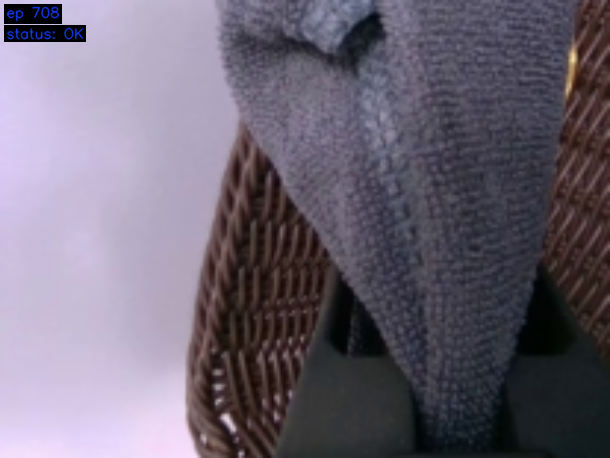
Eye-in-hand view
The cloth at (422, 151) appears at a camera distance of 5.4 cm.
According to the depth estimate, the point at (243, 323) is 21.3 cm from the camera.
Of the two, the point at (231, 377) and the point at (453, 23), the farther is the point at (231, 377).
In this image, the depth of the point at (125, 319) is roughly 25.3 cm.
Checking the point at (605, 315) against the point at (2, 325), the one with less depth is the point at (605, 315).
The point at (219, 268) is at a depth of 19.5 cm.
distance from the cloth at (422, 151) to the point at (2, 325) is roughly 22.6 cm
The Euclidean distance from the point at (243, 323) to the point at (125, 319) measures 6.8 cm.
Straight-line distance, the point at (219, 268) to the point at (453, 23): 15.3 cm.
